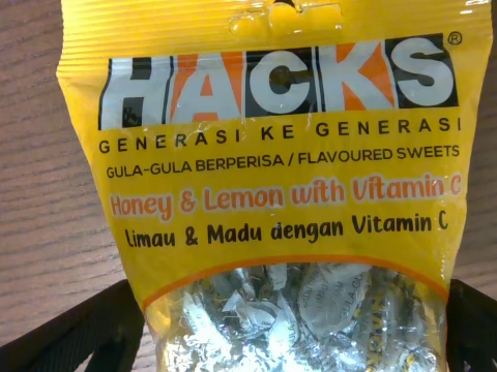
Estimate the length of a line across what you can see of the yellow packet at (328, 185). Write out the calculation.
Physical size ≈ 9.0 cm
Edges: (96, 185), (466, 185)
Apparent size = 466 - 96 = 370 px
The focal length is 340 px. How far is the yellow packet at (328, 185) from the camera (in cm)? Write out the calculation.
Distance = focal length * physical size / apparent size = 340 * 9.0 / 370 = 8.3 cm
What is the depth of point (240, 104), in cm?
8.0
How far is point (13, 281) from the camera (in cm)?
12.1
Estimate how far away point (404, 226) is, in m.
0.077
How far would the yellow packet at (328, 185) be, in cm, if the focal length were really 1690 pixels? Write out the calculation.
Distance = focal length * physical size / apparent size = 1690 * 9.0 / 370 = 41.1 cm
